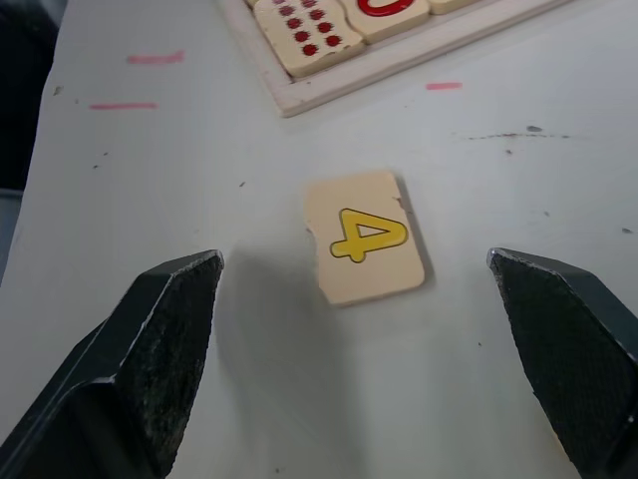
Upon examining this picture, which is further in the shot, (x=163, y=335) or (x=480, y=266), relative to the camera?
(x=480, y=266)

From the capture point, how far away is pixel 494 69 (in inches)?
5.06

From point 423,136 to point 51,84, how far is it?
0.13m

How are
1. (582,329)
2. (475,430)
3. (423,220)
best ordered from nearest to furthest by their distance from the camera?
(582,329), (475,430), (423,220)

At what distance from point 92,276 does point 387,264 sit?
8.3 cm

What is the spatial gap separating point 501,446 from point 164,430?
74 mm

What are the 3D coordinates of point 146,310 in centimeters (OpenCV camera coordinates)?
(-2.9, 1.2, 6.5)

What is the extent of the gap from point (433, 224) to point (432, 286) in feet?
0.06

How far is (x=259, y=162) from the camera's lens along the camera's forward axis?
0.12 m

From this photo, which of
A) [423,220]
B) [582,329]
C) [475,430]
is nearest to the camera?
[582,329]

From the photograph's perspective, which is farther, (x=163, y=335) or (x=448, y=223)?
(x=448, y=223)

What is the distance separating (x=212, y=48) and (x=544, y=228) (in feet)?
0.41

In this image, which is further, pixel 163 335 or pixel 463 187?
pixel 463 187

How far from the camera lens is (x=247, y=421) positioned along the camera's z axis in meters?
0.09

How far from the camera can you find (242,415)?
9.5 cm

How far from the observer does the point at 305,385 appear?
9.7 centimetres

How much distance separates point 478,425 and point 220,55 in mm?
138

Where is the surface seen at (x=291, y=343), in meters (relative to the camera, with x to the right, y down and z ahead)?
(-0.007, 0.027, 0.101)

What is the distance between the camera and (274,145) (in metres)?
0.12

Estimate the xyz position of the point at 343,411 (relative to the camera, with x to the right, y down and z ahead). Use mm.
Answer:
(6, 42, 95)

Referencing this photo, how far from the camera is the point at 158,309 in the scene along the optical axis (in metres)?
0.07

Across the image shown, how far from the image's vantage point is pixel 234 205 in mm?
116

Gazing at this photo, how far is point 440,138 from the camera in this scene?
0.396 feet
